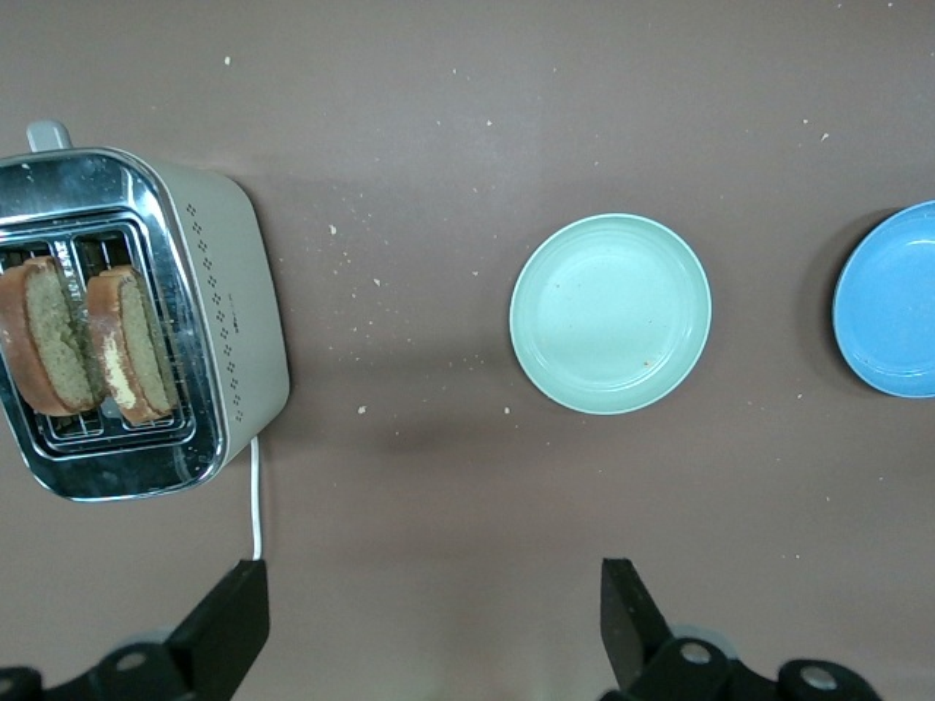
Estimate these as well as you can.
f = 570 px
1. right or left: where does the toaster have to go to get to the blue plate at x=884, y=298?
right
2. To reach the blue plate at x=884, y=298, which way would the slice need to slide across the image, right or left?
right
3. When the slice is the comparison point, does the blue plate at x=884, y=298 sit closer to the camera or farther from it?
farther
